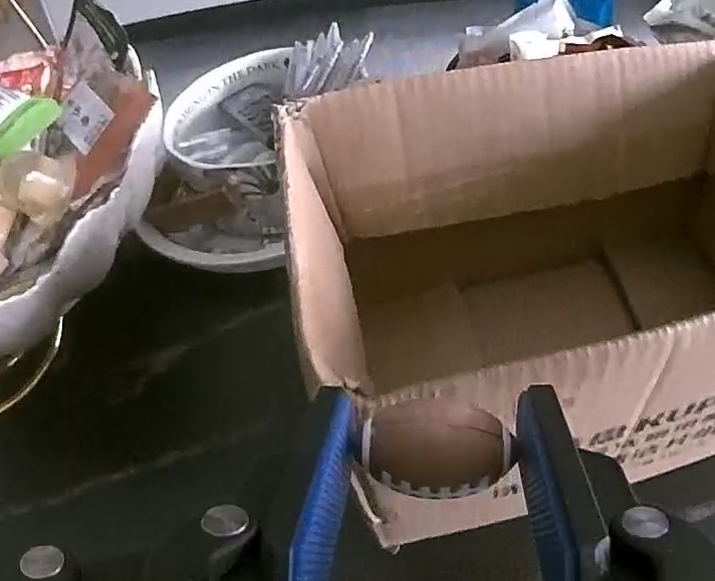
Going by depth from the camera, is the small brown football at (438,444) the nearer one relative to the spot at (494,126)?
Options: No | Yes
Yes
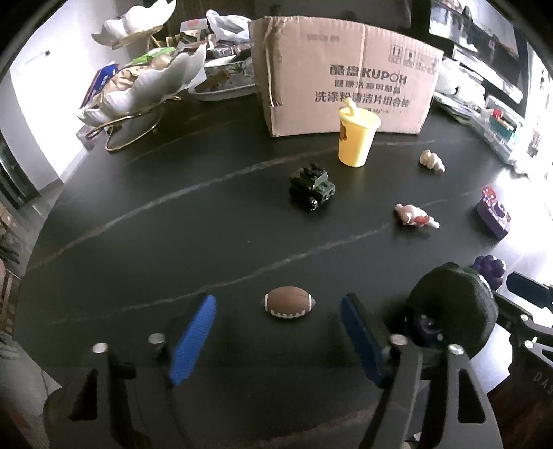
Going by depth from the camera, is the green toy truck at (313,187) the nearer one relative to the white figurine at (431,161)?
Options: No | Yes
Yes
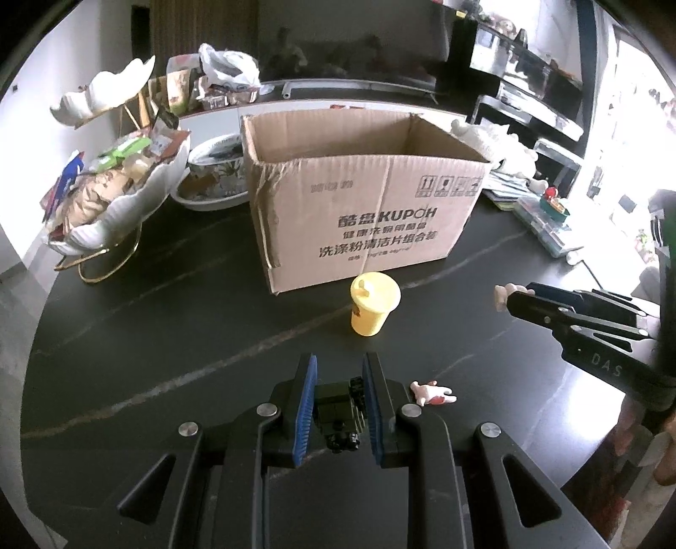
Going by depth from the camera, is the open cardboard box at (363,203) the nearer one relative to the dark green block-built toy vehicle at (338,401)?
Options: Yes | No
No
